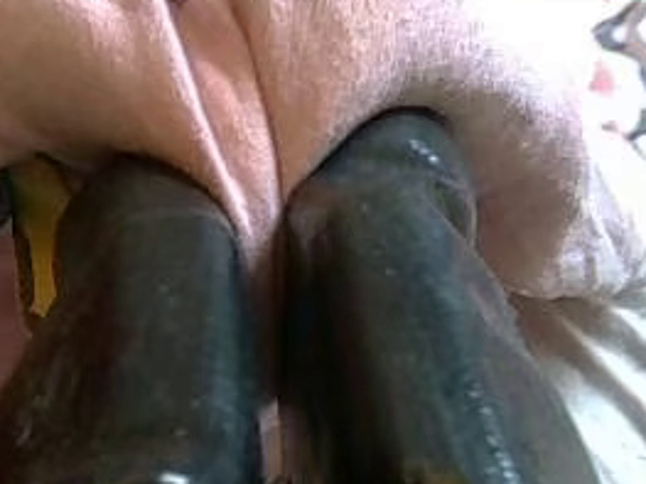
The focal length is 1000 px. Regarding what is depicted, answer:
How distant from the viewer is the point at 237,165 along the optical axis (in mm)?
77

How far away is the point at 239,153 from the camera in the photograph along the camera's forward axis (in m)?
0.08

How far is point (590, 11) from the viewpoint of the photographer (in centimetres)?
48.1

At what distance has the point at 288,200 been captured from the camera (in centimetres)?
7.8

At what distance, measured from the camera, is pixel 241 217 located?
7.4 cm
